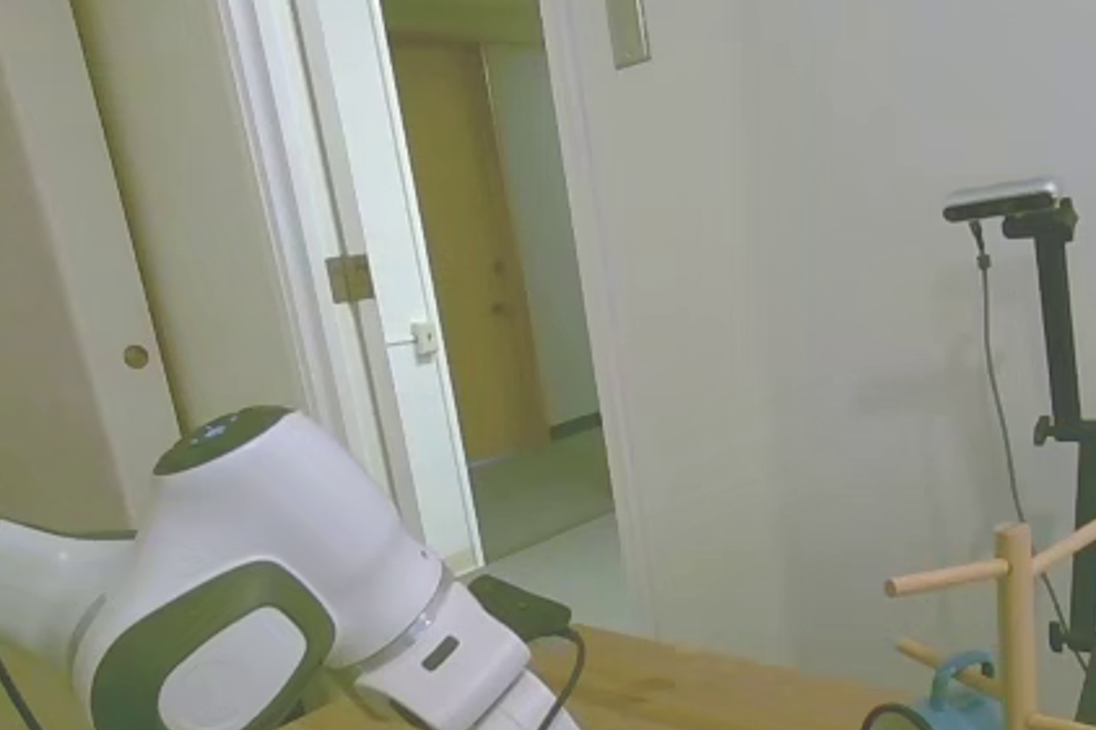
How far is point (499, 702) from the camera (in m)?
0.54
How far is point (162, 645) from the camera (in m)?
0.45
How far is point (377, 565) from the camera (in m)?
0.53
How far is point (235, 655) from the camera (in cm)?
46.9
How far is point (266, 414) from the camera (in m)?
0.51
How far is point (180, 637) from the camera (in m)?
0.46
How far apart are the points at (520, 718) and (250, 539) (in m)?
0.16
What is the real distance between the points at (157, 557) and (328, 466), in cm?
8.8
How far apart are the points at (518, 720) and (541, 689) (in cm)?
2.0
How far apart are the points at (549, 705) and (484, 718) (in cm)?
3.4
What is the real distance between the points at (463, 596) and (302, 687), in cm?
10.2
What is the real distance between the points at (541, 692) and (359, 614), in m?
0.10
